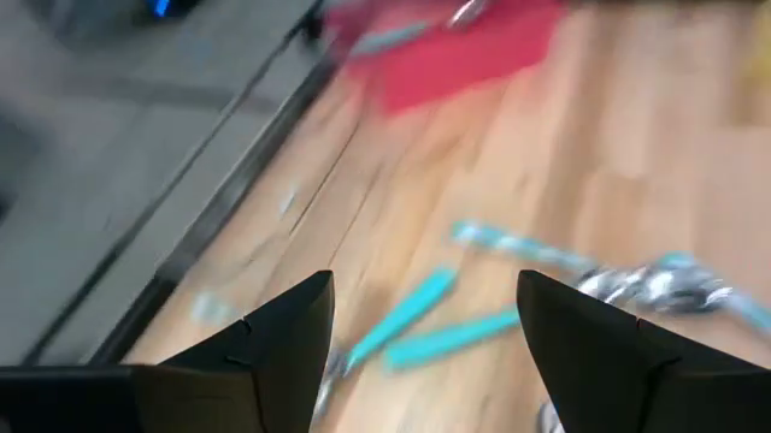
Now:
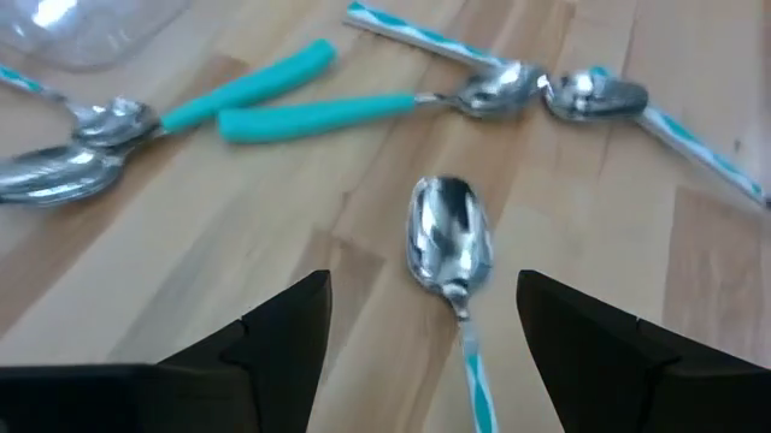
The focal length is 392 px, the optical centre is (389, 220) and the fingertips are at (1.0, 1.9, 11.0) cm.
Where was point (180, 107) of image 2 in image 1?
[355, 345]
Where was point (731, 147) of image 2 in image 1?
out of view
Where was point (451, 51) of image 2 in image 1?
[543, 255]
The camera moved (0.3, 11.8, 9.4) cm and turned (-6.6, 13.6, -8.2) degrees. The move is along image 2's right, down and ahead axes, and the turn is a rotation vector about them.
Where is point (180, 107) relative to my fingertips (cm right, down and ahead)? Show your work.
In image 1: (355, 345)
Lens distortion: small
Without the rotation = (355, 345) rotated by (6.6, -13.6, 8.2) degrees = (245, 289)
Shift in y = 289 − 107 = 182 px
Pixels from centre = 289 − 220 = 69 px
Depth = (focal length × move down − pixels from centre × move ahead) / shift = (392 × 11.8 − 69 × 9.4) / 182 = (4625.6 − 648.6) / 182 = 3977 / 182 = 21.9 cm
Right of the camera ≈ -11.8 cm
Down from the camera ≈ -6.4 cm
From the fingertips = (right, down, depth) − fingertips = (-11.8, -6.4, 21.9) − (1.0, 1.9, 11.0) = (-12.8, -8.3, 10.9) cm
Would the fingertips close on that exact spot? no
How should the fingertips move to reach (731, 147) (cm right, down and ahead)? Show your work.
In image 1: out of view, so can't triangulate
Depth ≈ 23.8 cm
Right of the camera ≈ 21.1 cm
Down from the camera ≈ -4.5 cm
From the fingertips = (right, down, depth) − fingertips = (21.1, -4.5, 23.8) − (1.0, 1.9, 11.0) = (20.1, -6.4, 12.8) cm
Would the fingertips close on that exact spot? no
